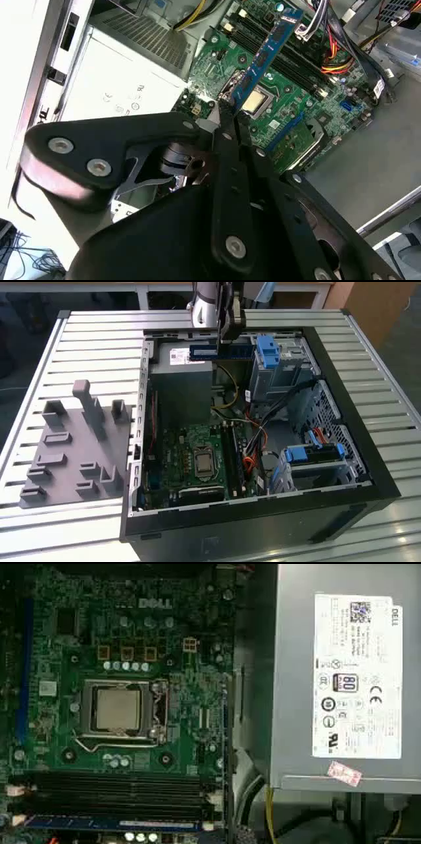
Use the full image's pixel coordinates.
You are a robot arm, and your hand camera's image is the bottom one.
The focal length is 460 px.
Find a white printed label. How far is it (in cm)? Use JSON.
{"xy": [359, 677], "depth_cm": 21.8}
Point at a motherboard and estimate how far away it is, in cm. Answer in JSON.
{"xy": [118, 643], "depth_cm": 35.8}
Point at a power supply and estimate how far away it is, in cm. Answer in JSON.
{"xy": [356, 573], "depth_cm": 22.1}
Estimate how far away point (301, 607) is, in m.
0.220
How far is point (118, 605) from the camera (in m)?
0.360
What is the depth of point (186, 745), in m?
0.356
